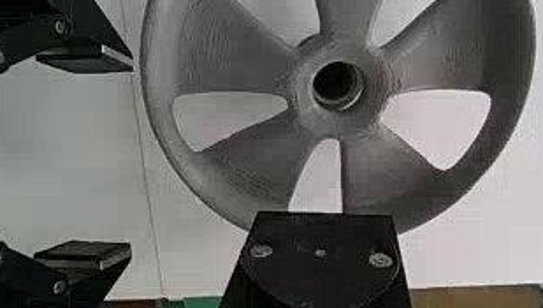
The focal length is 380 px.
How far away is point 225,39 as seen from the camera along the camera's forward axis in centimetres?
29.1

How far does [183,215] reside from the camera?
45.5 centimetres

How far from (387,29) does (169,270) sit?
380 mm

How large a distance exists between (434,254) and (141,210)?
14.37 inches

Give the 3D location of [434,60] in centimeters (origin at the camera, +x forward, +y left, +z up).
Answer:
(28.7, -12.7, 7.2)

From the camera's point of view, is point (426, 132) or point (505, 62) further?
point (426, 132)

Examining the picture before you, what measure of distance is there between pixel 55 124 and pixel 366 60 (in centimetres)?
33.9

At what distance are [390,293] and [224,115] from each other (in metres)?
0.288

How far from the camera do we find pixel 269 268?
17.6cm

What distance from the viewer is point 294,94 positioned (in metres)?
0.291

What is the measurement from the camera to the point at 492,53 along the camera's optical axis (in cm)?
28.0

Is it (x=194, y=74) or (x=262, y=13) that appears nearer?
(x=194, y=74)

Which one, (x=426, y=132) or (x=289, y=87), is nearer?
(x=289, y=87)

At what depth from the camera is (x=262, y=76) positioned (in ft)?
0.972

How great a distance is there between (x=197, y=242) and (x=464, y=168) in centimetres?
31.2

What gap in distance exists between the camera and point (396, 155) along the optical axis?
12.46 inches

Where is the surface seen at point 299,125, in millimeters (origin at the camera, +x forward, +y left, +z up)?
(304, -23, 22)

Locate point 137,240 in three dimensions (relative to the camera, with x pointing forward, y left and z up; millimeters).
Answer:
(467, 161, -104)

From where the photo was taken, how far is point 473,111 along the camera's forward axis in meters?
0.408

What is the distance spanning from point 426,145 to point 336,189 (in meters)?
0.114

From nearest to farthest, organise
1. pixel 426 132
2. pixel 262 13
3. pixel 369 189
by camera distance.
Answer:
pixel 369 189, pixel 262 13, pixel 426 132

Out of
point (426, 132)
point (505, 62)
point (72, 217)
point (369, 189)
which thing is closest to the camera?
point (505, 62)

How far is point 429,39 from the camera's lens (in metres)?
0.282
